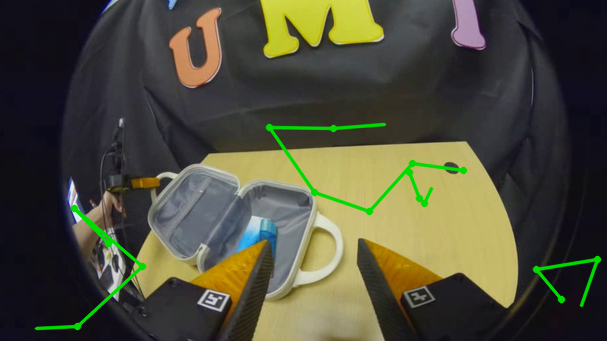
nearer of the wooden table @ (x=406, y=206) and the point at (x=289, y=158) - the wooden table @ (x=406, y=206)
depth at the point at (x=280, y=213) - 50.6 cm
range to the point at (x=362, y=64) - 57.1 cm
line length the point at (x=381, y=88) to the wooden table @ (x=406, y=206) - 40.8 cm
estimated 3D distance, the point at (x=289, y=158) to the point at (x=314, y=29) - 51.2 cm
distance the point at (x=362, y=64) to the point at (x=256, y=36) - 36.1 cm
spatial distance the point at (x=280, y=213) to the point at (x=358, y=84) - 48.9 cm
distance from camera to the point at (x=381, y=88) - 60.8 cm
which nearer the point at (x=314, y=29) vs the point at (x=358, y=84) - the point at (x=314, y=29)
